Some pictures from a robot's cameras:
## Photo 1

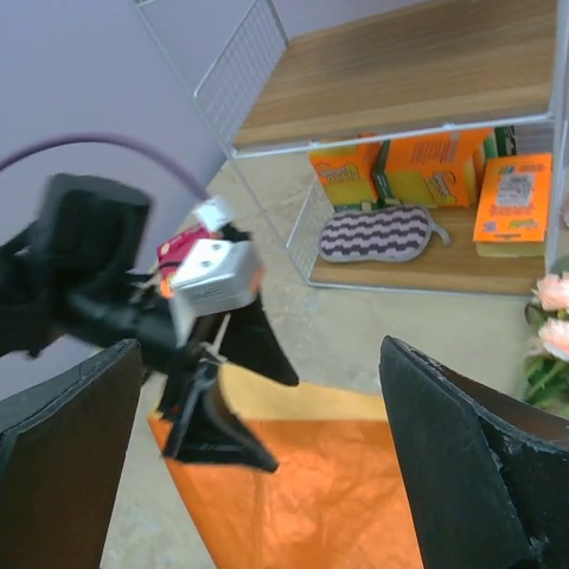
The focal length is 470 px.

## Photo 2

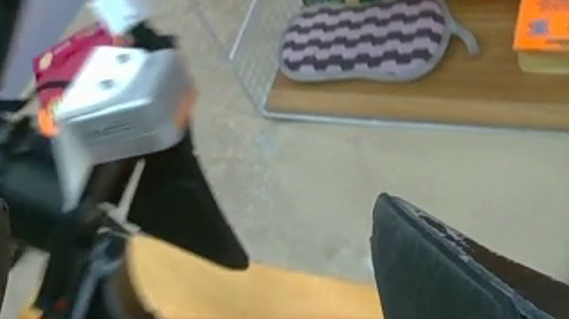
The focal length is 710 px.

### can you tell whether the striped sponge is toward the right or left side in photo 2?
Right.

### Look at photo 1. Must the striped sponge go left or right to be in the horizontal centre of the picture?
Left.

